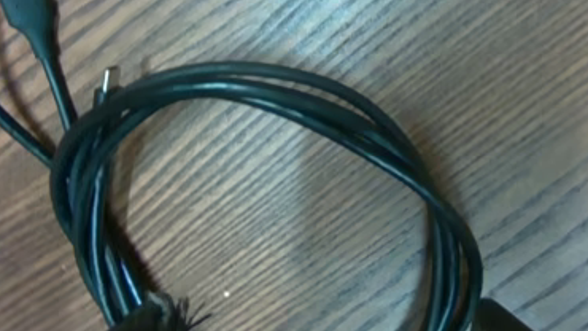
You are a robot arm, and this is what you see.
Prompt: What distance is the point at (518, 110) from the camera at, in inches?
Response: Depth: 6.3in.

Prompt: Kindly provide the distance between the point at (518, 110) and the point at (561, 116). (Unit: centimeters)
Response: 1.4cm or so.

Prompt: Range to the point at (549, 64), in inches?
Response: 6.2in.

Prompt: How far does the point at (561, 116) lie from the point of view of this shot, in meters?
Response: I'd estimate 0.159m.

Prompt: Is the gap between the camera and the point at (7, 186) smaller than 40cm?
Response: yep

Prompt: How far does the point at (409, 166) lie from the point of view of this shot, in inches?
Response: I'd say 5.8in.

